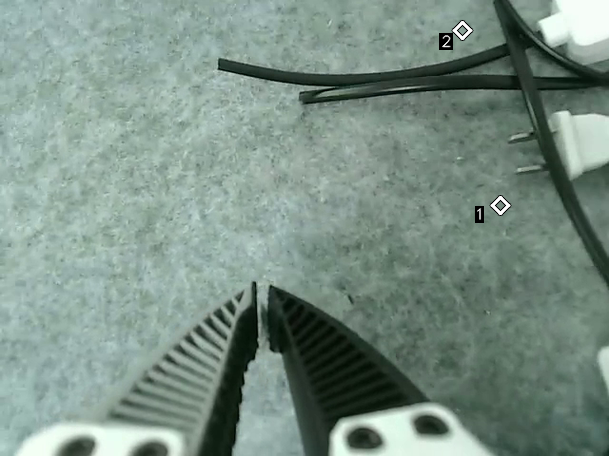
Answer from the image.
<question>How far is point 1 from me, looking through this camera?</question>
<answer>6.4 inches</answer>
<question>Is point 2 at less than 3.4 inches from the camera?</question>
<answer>no</answer>
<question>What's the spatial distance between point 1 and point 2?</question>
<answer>3.1 inches</answer>
